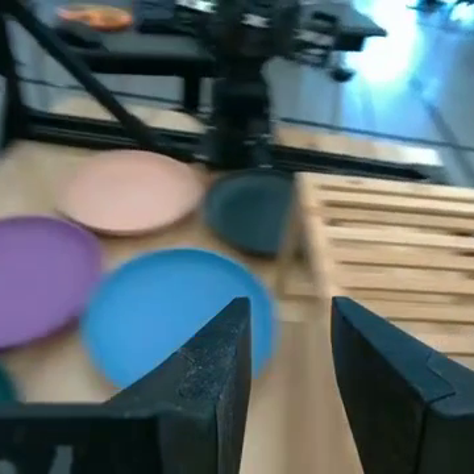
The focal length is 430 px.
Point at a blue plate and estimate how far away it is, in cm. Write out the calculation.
Pixel: (169, 290)
Edge pixels: (81, 323), (273, 307)
Size in pixels = sqrt((273 - 81)^2 + (323 - 307)^2) = 193 px
Real size: about 20.2 cm
Distance from the camera = focal length * real size / size in pixels = 430 * 20.2 / 193 = 45.0 cm
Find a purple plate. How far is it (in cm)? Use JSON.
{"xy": [1, 283], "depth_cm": 47.9}
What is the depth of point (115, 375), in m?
0.403
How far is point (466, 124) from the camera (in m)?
2.971
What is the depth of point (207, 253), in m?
0.526
